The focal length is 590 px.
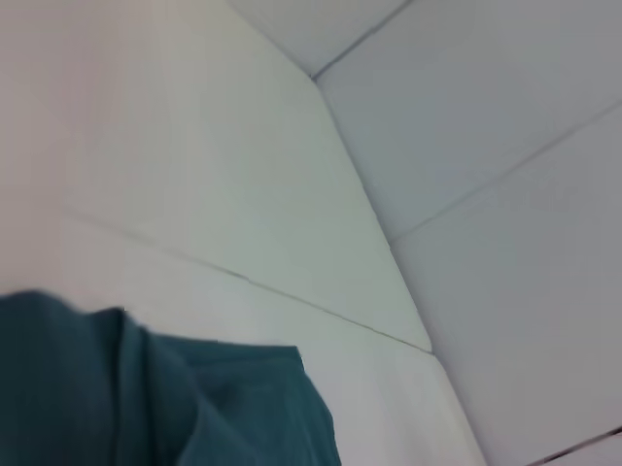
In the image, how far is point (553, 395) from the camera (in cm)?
77.9

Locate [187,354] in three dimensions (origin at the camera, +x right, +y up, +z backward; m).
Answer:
(-0.076, -0.077, -0.385)

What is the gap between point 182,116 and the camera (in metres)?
0.57

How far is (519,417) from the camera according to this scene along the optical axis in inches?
31.42

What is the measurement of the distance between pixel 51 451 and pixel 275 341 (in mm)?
259

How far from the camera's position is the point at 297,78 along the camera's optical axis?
1031mm

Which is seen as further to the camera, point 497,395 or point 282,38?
point 282,38

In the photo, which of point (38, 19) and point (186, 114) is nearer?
point (38, 19)

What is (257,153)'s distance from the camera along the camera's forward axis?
2.248 ft

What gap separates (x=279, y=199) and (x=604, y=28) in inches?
21.75

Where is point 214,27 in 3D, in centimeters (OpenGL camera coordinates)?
(-12.1, 28.2, -80.0)

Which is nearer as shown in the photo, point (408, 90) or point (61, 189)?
point (61, 189)

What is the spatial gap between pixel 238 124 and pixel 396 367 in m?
0.34

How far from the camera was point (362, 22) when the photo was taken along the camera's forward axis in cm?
105.4

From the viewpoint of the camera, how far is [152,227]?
0.43 meters

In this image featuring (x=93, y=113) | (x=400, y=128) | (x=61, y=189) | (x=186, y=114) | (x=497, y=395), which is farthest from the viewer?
(x=400, y=128)

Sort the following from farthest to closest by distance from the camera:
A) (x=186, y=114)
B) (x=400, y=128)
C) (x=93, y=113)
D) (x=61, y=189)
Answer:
(x=400, y=128), (x=186, y=114), (x=93, y=113), (x=61, y=189)

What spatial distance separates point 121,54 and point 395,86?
600mm

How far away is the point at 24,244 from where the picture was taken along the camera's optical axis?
32.3 cm

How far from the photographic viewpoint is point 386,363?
0.68 metres

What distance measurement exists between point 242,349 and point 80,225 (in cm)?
15.0

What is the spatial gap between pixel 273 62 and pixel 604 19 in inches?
19.33

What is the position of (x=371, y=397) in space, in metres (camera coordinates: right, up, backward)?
(0.067, -0.160, -0.592)
